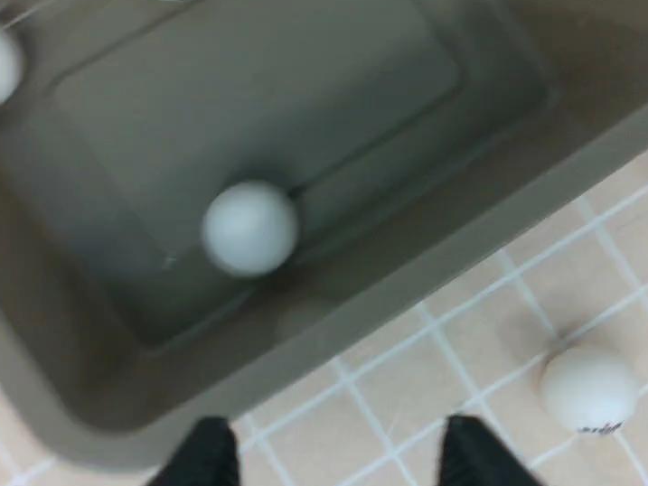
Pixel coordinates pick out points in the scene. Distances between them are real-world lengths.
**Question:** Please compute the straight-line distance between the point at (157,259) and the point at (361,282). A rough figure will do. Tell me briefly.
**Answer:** Just about 0.11 m.

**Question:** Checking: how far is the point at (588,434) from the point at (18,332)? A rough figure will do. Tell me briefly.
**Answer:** ~0.25 m

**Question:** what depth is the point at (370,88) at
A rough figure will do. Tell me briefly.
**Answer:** 0.38 m.

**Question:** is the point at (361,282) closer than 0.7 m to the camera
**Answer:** Yep.

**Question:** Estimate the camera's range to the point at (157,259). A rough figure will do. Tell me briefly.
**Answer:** Its depth is about 0.36 m.

